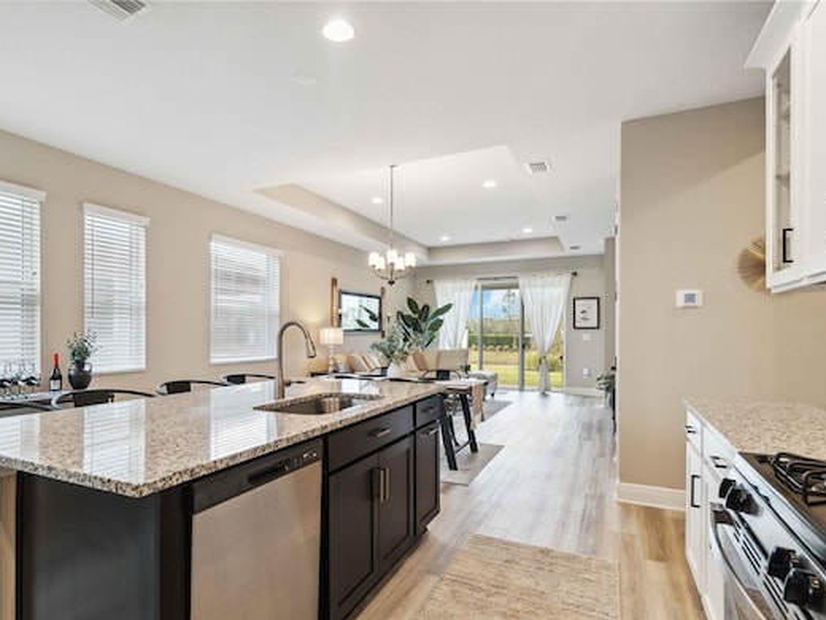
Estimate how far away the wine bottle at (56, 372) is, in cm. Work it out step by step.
Edges: (55, 352), (55, 391)
Real size ≈ 31.4 cm
Size in the image = 391 − 352 = 39 px
Focal length ≈ 480 px
Distance = focal length × real size / size in the image = 480 × 31.4 / 39 = 386.5 cm
